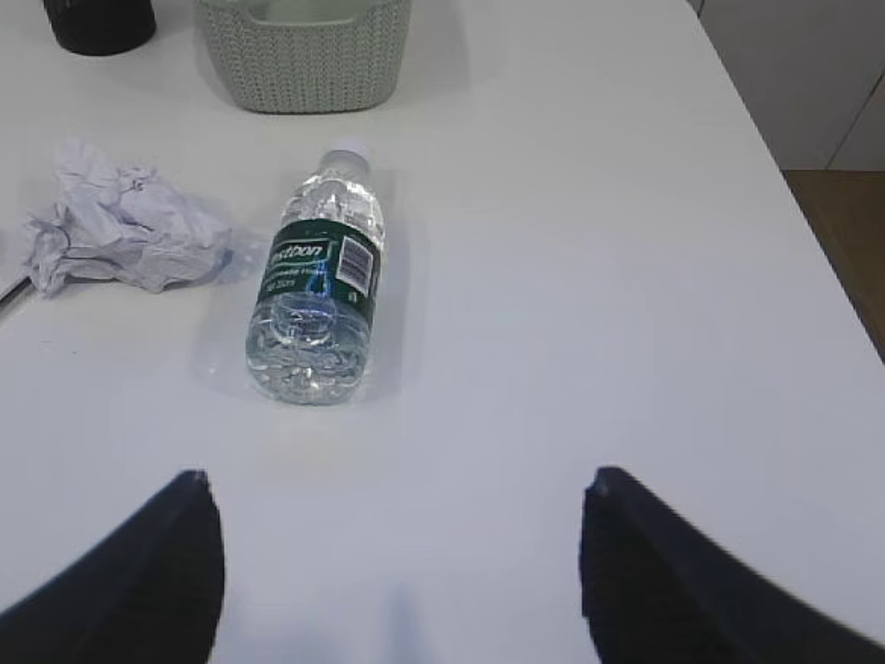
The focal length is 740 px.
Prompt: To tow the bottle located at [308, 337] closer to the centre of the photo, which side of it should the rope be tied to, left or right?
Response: right

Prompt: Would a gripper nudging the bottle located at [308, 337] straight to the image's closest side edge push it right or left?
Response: left

